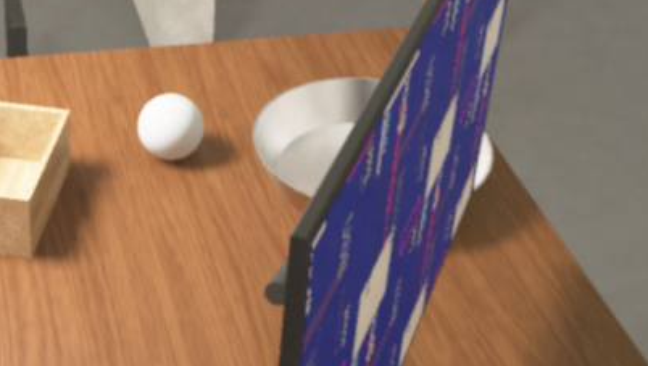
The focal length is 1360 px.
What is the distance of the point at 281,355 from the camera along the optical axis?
0.65 meters

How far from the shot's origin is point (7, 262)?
1.24m

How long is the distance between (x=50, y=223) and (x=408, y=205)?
1.706 feet

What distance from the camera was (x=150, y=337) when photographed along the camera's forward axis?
3.852 feet

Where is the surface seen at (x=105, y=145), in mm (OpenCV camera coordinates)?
(-227, -38, 1403)

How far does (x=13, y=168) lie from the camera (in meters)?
1.35

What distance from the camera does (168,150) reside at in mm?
1360

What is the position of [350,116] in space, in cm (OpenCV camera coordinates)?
(2.9, -7.1, 146.9)

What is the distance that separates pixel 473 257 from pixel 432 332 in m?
0.12

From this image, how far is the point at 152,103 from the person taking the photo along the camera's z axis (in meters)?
1.36

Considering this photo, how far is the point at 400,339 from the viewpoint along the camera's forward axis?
39.61 inches

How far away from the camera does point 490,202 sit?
4.533 ft

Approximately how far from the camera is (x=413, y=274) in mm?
987

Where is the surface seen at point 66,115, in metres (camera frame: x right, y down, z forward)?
(-0.253, -0.066, 1.323)
